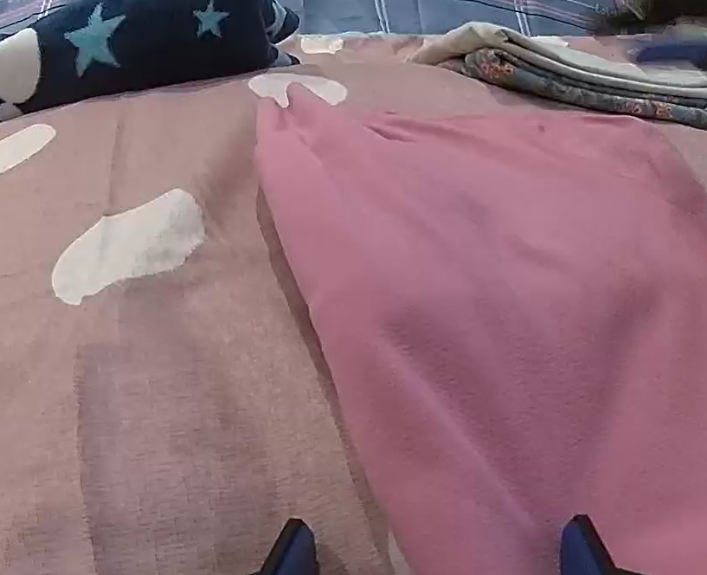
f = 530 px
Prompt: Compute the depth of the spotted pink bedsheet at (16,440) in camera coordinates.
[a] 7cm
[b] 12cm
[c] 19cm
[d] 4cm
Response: b

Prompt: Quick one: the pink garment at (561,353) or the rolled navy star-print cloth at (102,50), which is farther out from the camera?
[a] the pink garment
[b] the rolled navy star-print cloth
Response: b

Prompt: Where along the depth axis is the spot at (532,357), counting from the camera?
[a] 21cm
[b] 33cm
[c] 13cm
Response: c

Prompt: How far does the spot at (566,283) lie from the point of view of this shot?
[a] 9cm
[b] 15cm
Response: b

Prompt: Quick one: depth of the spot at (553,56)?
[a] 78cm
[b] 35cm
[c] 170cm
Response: b

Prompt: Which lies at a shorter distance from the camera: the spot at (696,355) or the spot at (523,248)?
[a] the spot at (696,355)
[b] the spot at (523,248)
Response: a

